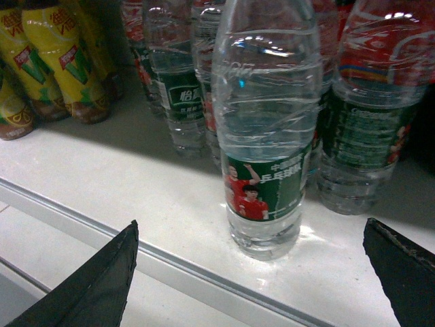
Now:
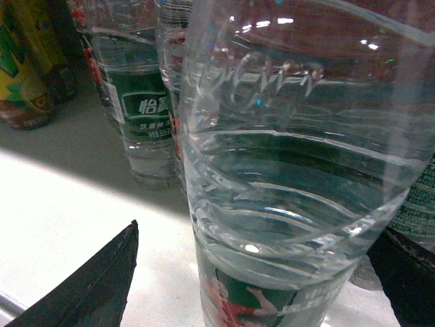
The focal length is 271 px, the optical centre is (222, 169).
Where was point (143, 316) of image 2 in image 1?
[189, 233]
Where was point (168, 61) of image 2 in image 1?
[200, 64]
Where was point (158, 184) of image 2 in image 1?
[193, 154]
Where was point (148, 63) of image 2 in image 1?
[186, 66]
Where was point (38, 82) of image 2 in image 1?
[100, 87]
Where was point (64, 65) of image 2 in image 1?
[115, 73]
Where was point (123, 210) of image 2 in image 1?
[170, 172]
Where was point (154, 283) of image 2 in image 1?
[196, 215]
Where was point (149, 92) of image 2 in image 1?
[187, 85]
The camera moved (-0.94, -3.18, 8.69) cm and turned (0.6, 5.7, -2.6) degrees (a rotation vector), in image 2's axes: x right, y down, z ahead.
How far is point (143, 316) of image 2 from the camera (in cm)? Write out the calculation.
Match in image 1: (189, 233)
Lens distortion: small
Corrected for the turn = (189, 233) rotated by (-0.6, -5.7, 2.6) degrees = (158, 235)
Shift in y = 235 - 316 = -81 px
Pixels from centre = 235 - 169 = 66 px
Depth = (focal length · move down - pixels from centre · move ahead) / shift = (271 · (-3.18) - 66 · 8.69) / (-81) = (-861.78 - 573.54) / (-81) = -1435.32 / (-81) = 17.7 cm
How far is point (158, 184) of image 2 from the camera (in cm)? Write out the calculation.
Match in image 1: (193, 154)
Lens distortion: small
Corrected for the turn = (193, 154) rotated by (-0.6, -5.7, 2.6) degrees = (166, 155)
Shift in y = 155 - 184 = -29 px
Pixels from centre = 155 - 169 = -14 px
Depth = (focal length · move down - pixels from centre · move ahead) / shift = (271 · (-3.18) - (-14) · 8.69) / (-29) = (-861.78 - (-121.66)) / (-29) = -740.12 / (-29) = 25.5 cm
